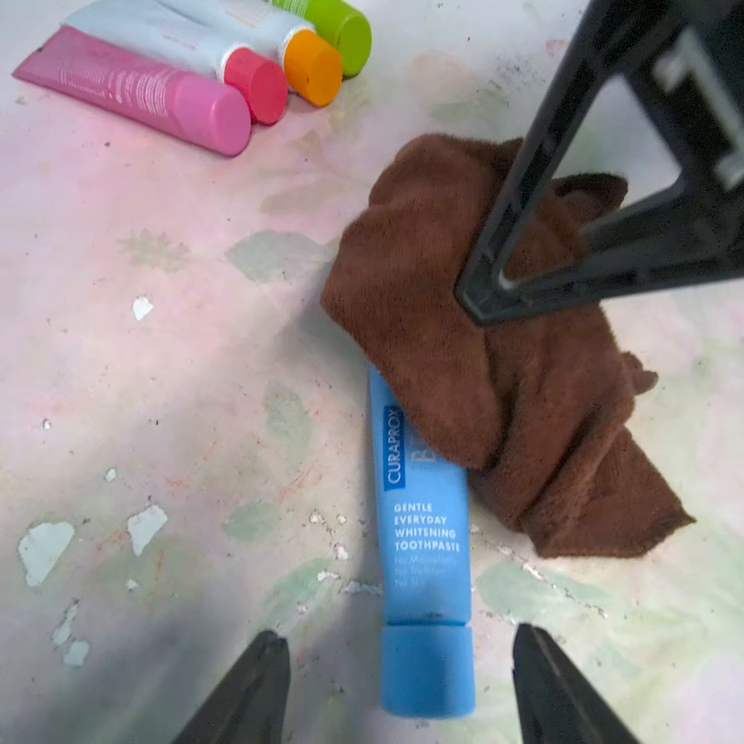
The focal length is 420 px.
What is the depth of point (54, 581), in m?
0.144
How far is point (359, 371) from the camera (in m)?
0.178
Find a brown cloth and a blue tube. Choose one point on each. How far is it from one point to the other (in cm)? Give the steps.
Brown cloth: pixel (518, 394), depth ≈ 13.3 cm
Blue tube: pixel (427, 652), depth ≈ 12.2 cm
Difference across the image ≈ 7.6 cm
Depth difference = 13.3 - 12.2 = 1.1 cm
Distance = sqrt(difference across the image^2 + depth difference^2) = sqrt(7.6^2 + 1.1^2) = 7.7 cm
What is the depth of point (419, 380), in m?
0.131
